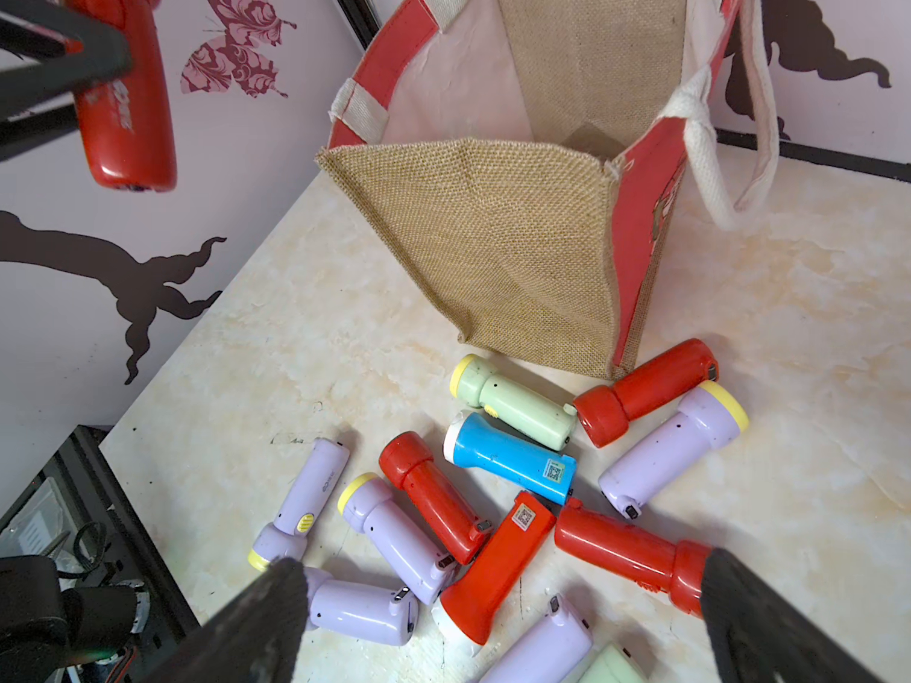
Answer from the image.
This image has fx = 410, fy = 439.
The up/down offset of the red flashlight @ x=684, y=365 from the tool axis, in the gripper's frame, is 7.6 cm down.
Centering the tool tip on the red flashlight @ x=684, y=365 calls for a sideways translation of 15.0 cm to the right.
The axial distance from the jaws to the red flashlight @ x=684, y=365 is 23.7 cm.
